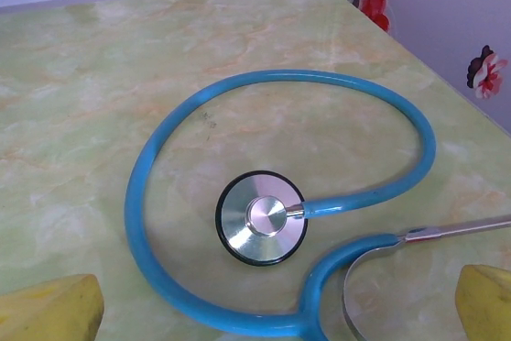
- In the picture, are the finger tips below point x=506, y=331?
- no
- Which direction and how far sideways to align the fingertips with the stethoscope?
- left by 0.5 centimeters
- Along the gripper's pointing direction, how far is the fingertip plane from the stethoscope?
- 6.9 centimeters
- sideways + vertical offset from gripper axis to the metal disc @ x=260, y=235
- left by 0.7 centimeters, then down by 3.5 centimeters
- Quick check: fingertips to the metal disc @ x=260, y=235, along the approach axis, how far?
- 6.6 centimeters
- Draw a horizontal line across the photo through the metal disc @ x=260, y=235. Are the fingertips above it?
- no
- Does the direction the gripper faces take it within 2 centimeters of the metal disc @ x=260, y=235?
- no
